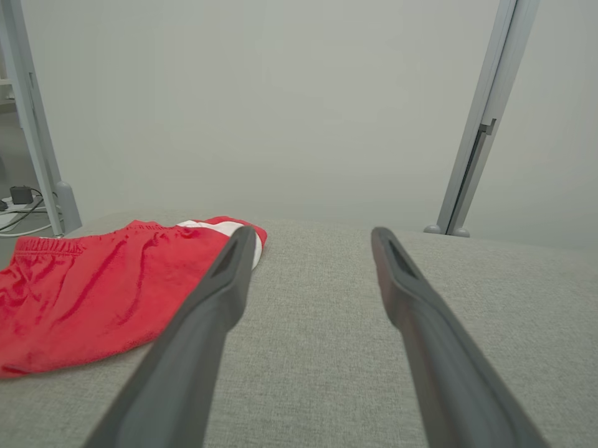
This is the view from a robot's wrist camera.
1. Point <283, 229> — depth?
around 0.428 m
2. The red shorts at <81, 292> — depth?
around 0.254 m
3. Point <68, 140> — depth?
around 0.775 m
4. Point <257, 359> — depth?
around 0.233 m
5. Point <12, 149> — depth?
around 1.767 m
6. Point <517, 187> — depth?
around 0.649 m
